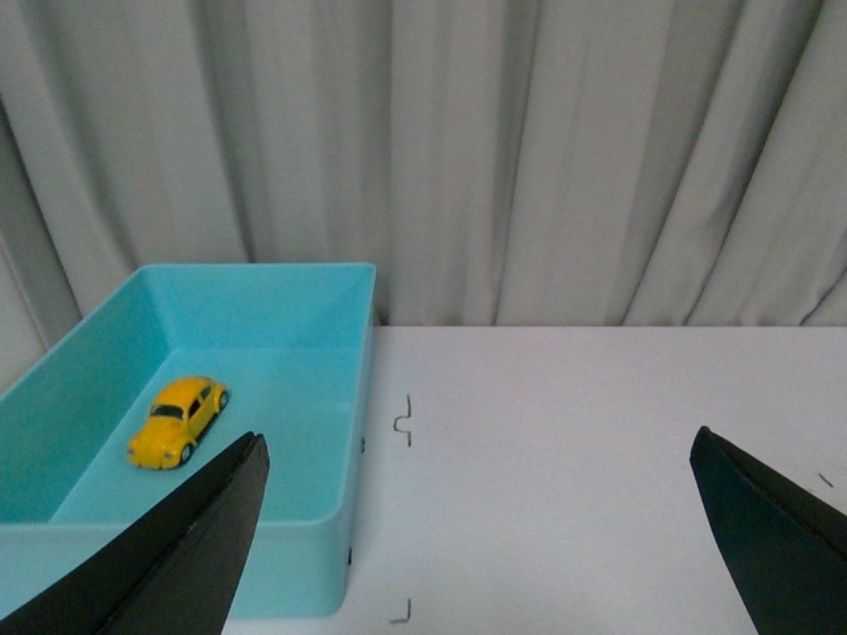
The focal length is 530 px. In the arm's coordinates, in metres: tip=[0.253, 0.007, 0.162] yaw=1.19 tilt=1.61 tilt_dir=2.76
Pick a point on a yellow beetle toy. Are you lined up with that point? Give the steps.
Yellow beetle toy: pixel (179, 418)
Where the gripper would land if lowered straight down: below the picture
Error right in the picture ≈ -0.203 m
Error up in the picture ≈ 0.268 m
Picture right, in the arm's axes = (cos(yaw), sin(yaw)) = (cos(1.19), sin(1.19)) = (0.372, 0.928)
Picture up, in the arm's axes = (-sin(yaw), cos(yaw)) = (-0.928, 0.372)
Move = error right × picture right + error up × picture up = -0.203 × (0.372, 0.928) + 0.268 × (-0.928, 0.372) = (-0.324, -0.089) m
Target = tip + move = (0.253, 0.007) + (-0.324, -0.089) = (-0.071, -0.082) m
Length of the move = √((-0.324)² + (-0.089)²) = 0.336 m
Lined up (within 0.02 m)? 0.336 ≥ 0.02, so no
